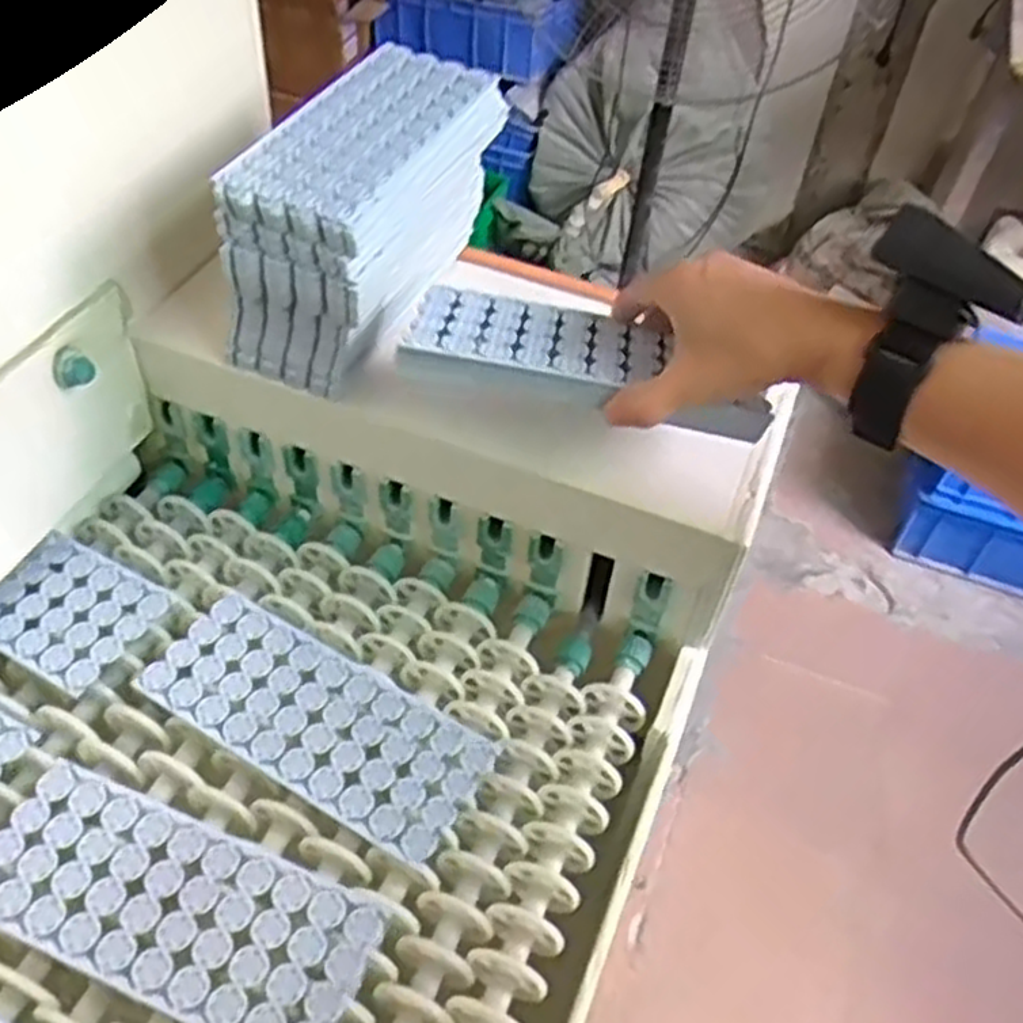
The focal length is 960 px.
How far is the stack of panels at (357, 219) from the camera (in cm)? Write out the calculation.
Edge pixels: (495, 77), (231, 361)
Real size ≈ 25.2 cm
Size in pixels = sqrt((495 - 231)^2 + (361 - 77)^2) = 388 px
Distance = focal length * real size / size in pixels = 960 * 25.2 / 388 = 62.4 cm
